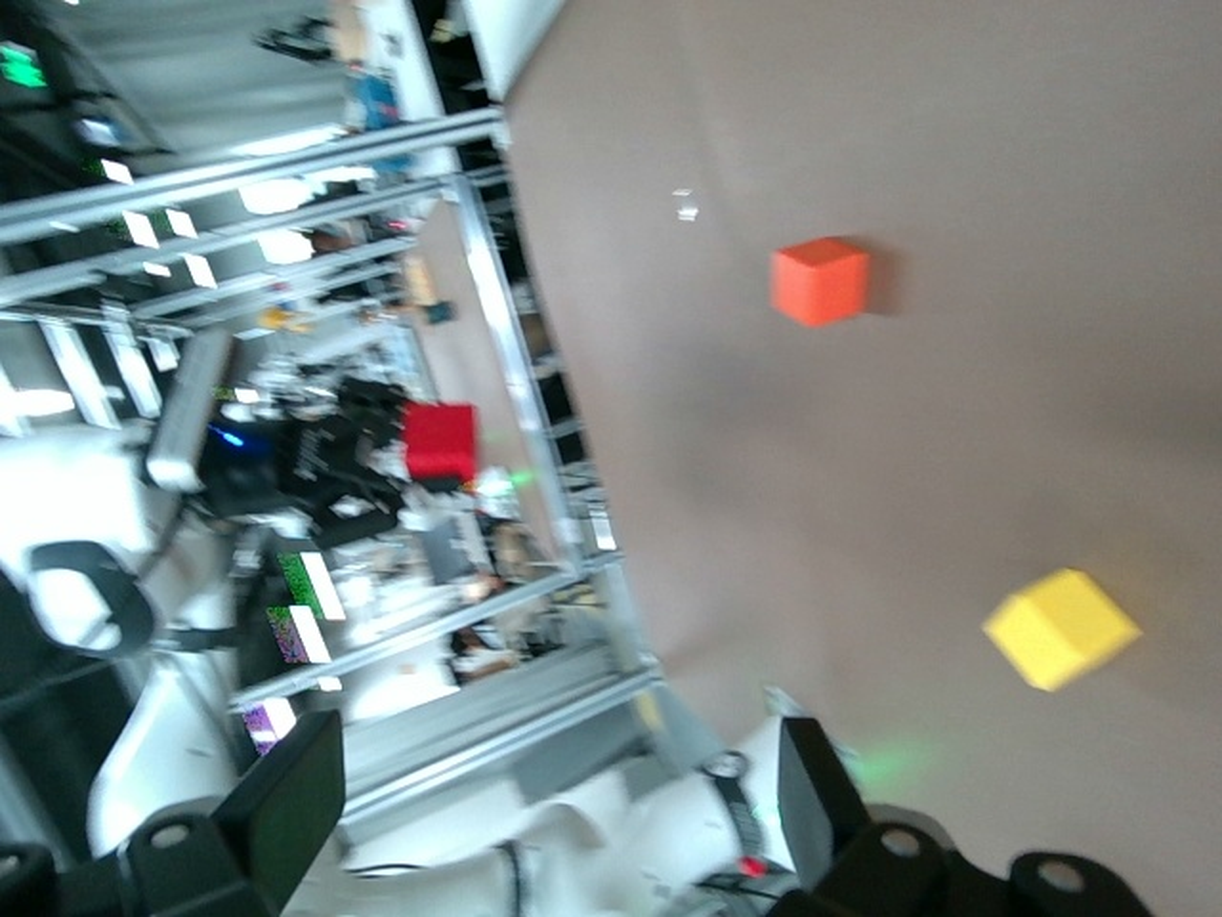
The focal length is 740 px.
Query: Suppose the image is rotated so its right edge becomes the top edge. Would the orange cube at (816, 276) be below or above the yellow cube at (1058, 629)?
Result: Below.
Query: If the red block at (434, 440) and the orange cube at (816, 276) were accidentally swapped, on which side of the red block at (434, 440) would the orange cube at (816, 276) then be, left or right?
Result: Left.
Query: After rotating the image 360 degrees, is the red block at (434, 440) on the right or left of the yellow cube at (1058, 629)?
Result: Left.
